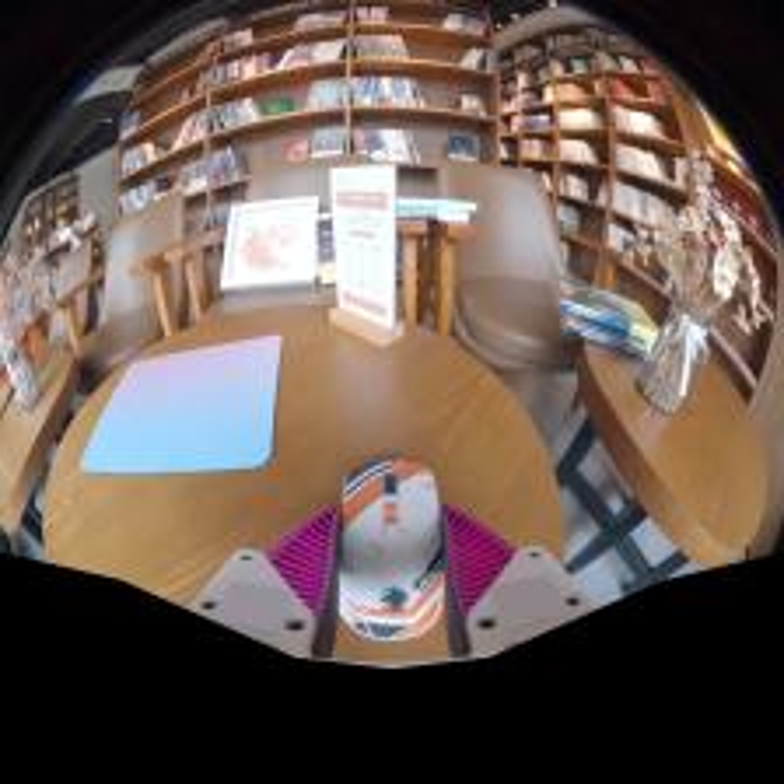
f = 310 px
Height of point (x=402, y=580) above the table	2.3 inches.
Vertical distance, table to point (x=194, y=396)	0.0 inches.
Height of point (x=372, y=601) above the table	1.9 inches.
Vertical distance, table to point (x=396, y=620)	1.5 inches.
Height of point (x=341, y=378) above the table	0.0 inches.
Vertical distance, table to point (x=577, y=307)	1.6 inches.
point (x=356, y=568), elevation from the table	2.4 inches.
